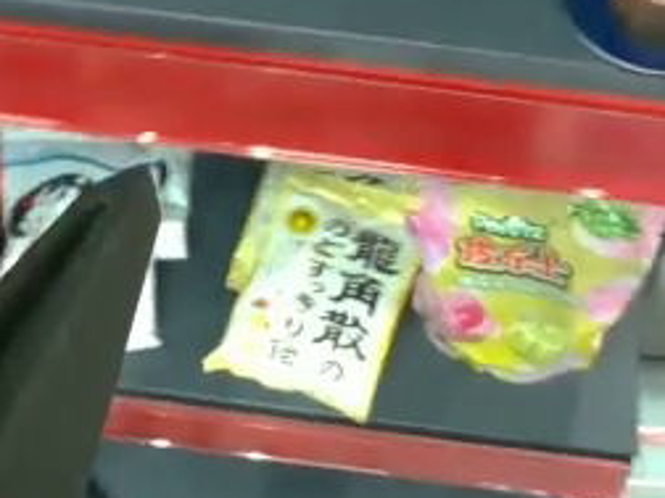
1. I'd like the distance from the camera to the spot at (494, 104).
Around 29.3cm
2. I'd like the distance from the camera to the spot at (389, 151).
Around 31.2cm
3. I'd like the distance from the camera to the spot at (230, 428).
Around 69.5cm
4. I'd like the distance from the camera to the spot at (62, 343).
Around 9.3cm
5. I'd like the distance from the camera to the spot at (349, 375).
Around 67.0cm
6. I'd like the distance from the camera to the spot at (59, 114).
Around 32.8cm
